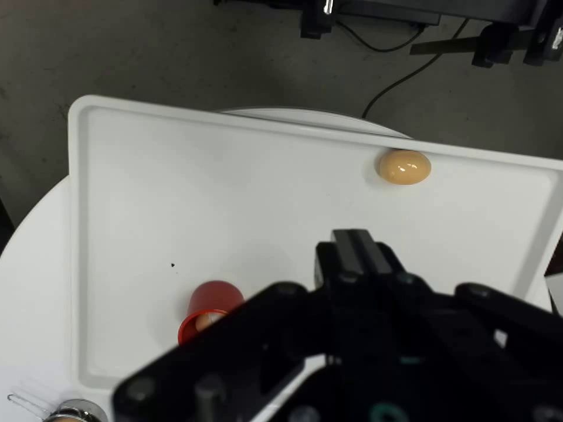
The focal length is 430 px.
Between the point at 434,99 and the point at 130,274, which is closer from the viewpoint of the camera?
the point at 130,274

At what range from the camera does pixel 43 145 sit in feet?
4.55

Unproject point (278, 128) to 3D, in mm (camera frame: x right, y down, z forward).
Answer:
(-4, -104, 543)

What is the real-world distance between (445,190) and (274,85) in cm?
86.3

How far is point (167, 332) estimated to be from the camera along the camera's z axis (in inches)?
26.74

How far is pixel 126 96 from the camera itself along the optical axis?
1.35 meters

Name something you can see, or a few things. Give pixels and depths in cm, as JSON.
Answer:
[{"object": "mug", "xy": [214, 296], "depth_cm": 61.0}]

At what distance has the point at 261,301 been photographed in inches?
4.52

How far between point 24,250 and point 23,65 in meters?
0.95

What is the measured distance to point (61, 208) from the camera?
599mm

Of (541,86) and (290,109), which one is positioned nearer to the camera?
(290,109)

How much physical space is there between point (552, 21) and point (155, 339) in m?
0.65

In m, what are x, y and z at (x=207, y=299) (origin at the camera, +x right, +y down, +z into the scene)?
(-0.104, 0.125, 0.603)

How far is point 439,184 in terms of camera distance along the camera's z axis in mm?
598

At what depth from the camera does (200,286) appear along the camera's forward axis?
0.65 m

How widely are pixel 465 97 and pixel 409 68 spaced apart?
0.21m

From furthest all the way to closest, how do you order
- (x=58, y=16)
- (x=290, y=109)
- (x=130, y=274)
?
1. (x=58, y=16)
2. (x=130, y=274)
3. (x=290, y=109)

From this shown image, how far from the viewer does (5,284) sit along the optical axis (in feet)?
2.09
